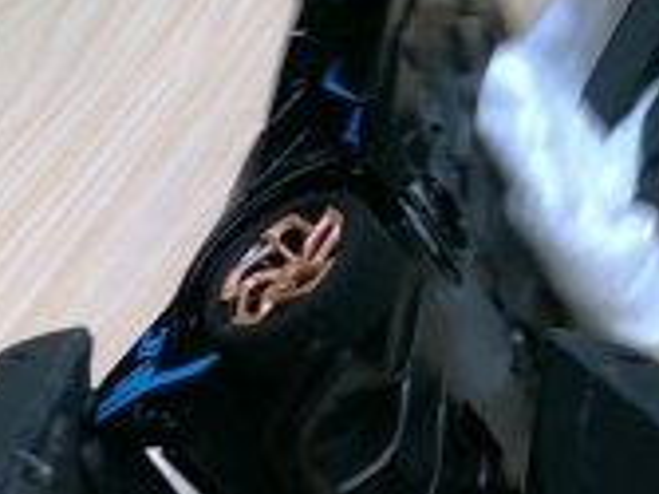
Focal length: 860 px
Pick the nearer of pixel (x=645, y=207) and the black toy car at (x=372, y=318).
The black toy car at (x=372, y=318).

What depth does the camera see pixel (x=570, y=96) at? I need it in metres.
0.157 m.

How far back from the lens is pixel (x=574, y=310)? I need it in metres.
0.144 m.

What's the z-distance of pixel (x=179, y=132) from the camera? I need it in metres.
0.243 m.

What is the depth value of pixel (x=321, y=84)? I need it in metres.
0.107 m.

